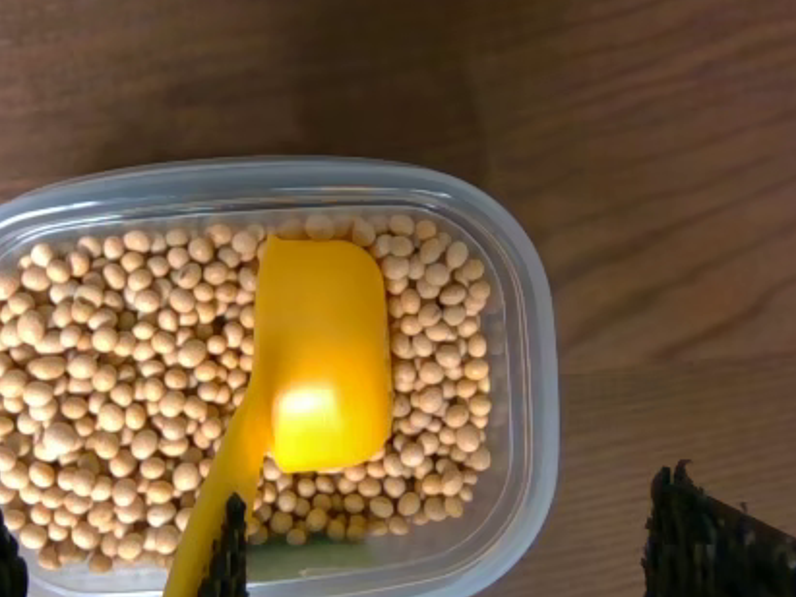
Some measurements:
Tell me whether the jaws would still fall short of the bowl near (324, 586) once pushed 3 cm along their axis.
Yes.
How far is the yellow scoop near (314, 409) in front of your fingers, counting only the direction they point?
About 0.059 m.
